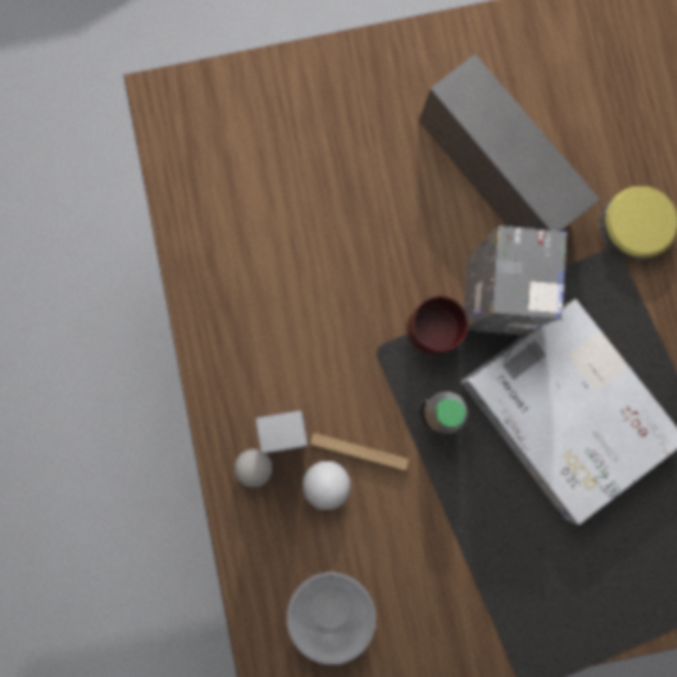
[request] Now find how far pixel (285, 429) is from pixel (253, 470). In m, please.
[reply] 0.131
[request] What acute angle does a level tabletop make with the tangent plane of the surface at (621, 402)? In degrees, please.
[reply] 0
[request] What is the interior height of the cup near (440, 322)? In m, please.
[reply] 0.059
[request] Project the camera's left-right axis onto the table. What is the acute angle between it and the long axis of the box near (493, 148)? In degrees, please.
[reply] 51
